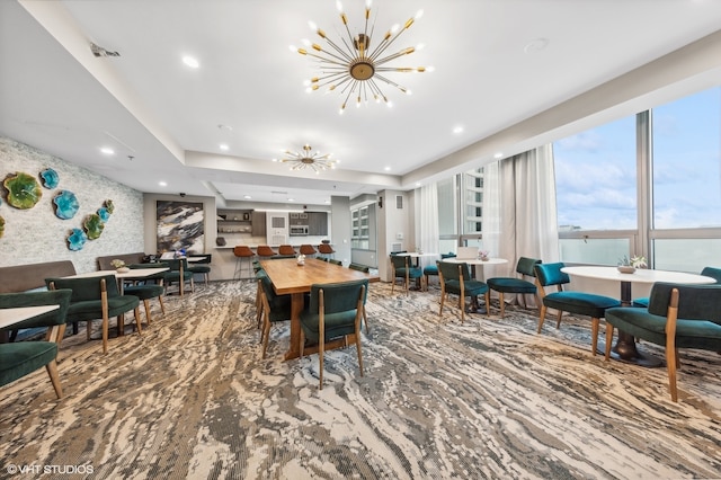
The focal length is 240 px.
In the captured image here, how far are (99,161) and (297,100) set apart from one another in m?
3.77

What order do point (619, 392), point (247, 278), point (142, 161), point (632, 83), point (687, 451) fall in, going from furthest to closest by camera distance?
1. point (247, 278)
2. point (142, 161)
3. point (632, 83)
4. point (619, 392)
5. point (687, 451)

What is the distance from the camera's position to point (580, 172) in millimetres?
3652

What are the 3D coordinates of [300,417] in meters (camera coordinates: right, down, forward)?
(-0.41, 1.21, 1.64)

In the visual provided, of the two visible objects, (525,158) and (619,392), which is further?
(525,158)

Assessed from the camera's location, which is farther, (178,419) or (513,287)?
(513,287)

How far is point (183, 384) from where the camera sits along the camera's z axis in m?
2.01

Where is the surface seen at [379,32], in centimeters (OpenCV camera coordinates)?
(16, -174, 202)

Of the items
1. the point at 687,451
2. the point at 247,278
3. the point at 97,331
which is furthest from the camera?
the point at 247,278

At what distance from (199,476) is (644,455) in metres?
2.38

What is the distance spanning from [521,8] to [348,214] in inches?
290

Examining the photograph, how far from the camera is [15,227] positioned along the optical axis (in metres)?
3.13

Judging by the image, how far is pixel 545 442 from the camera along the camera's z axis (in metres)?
1.43

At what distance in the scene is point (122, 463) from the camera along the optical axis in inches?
51.5

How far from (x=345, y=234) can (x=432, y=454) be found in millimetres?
7621

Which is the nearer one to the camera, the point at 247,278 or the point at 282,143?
the point at 282,143

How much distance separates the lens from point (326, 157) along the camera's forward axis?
4281 millimetres

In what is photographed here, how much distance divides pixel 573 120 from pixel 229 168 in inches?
211

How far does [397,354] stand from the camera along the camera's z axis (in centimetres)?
252

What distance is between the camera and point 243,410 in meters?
1.70

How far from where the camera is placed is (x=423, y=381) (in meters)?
2.04

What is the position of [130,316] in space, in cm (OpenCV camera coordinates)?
(-377, 125, 396)

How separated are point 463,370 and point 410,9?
3.00m
